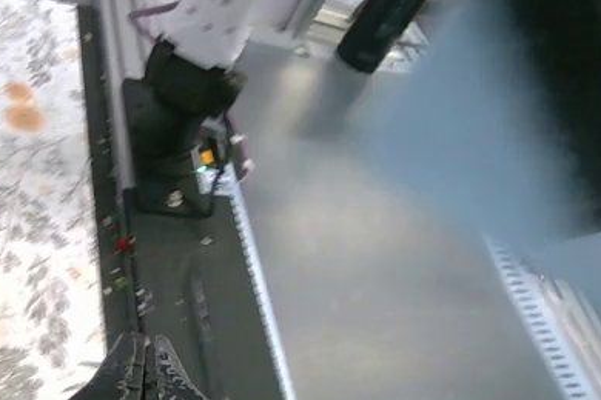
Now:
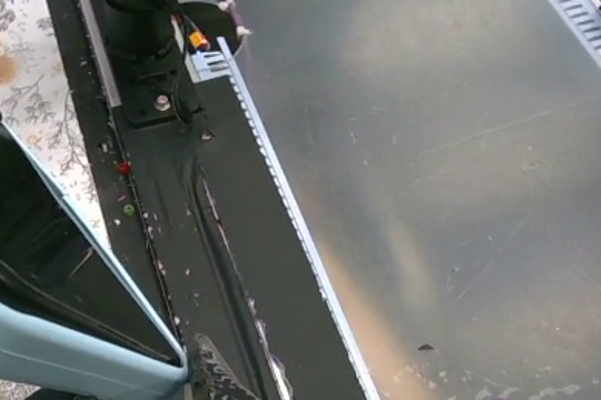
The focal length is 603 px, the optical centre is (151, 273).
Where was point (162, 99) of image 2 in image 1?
[174, 196]
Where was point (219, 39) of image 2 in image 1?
[228, 164]
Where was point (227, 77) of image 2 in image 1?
[229, 198]
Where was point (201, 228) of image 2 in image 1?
[189, 319]
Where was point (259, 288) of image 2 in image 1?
[232, 389]
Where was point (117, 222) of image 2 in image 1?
[109, 290]
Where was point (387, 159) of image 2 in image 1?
[351, 310]
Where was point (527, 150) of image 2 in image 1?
[456, 337]
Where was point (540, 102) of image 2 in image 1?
[466, 302]
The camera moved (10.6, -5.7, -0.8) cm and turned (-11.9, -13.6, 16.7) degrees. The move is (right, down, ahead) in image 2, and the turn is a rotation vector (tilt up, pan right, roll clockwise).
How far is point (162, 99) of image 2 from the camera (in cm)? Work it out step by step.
Match in image 1: (174, 196)
Lens distortion: small
Corrected for the turn = (174, 196) rotated by (11.9, 13.6, -16.7) degrees = (280, 34)
Parallax in x = 280 - 162 = 118 px
Pixels from centre = 280 - 151 = 129 px
Depth = (focal length * move right - pixels from centre * move ahead) / parallax = (603 * 10.6 - 129 * (-0.8)) / 118 = (6391.8 - (-103.2)) / 118 = 6495 / 118 = 55.0 cm
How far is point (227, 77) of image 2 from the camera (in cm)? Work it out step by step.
Match in image 1: (229, 198)
Lens distortion: small
Corrected for the turn = (229, 198) rotated by (11.9, 13.6, -16.7) degrees = (341, 14)
Parallax in x = 341 - 227 = 114 px
Pixels from centre = 341 - 151 = 190 px
Depth = (focal length * move right - pixels from centre * move ahead) / parallax = (603 * 10.6 - 190 * (-0.8)) / 114 = (6391.8 - (-152)) / 114 = 6543.8 / 114 = 57.4 cm
